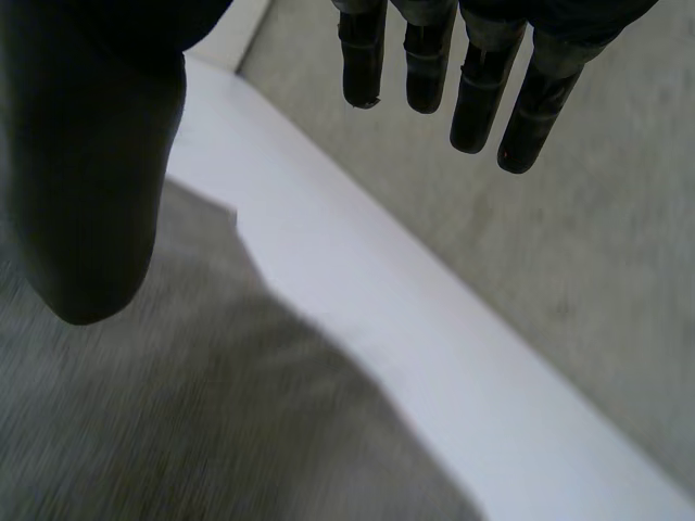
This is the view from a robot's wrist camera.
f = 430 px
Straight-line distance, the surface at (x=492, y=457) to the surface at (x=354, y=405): 5.5 inches.
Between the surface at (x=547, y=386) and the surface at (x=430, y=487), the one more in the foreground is the surface at (x=430, y=487).
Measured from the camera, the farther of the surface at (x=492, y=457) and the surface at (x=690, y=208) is the surface at (x=690, y=208).
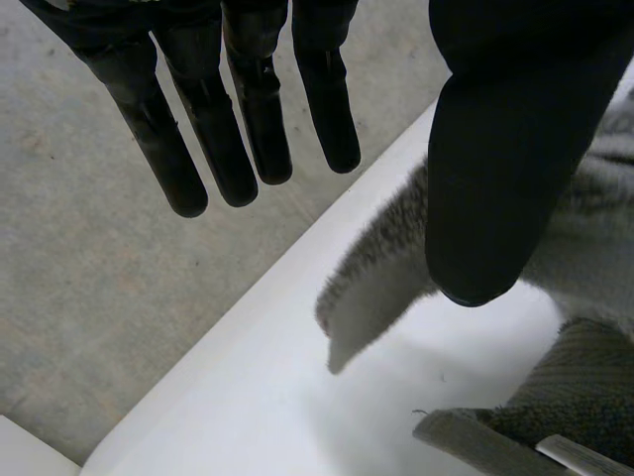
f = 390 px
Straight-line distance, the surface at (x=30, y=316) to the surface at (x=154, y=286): 7.3 inches.
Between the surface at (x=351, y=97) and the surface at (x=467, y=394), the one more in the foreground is the surface at (x=467, y=394).
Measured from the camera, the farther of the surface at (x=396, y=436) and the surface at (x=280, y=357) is the surface at (x=280, y=357).
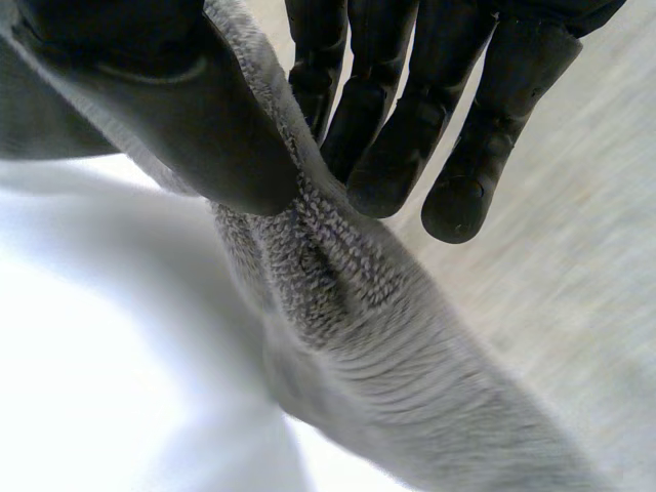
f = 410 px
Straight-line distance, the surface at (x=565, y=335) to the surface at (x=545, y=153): 8.7 inches.
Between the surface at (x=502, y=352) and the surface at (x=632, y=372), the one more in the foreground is the surface at (x=632, y=372).
